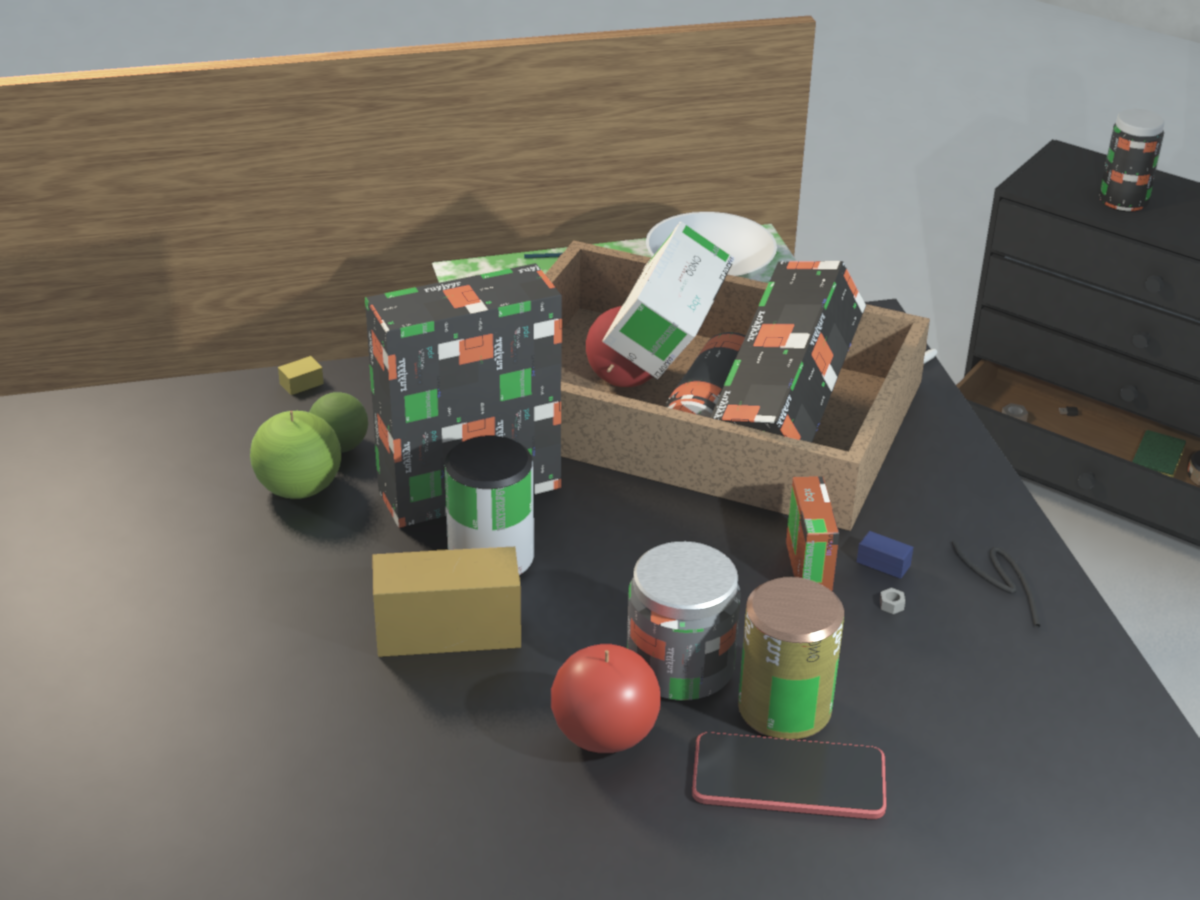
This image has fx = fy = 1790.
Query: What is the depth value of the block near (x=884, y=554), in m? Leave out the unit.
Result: 1.55
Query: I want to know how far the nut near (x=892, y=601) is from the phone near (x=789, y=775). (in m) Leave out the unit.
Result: 0.23
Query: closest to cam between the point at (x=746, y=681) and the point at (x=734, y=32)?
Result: point at (x=746, y=681)
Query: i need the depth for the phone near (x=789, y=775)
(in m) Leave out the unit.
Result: 1.36
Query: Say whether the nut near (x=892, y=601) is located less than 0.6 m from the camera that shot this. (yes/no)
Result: no
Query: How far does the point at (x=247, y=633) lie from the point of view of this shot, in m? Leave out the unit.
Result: 1.49
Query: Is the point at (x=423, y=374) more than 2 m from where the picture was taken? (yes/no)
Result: no
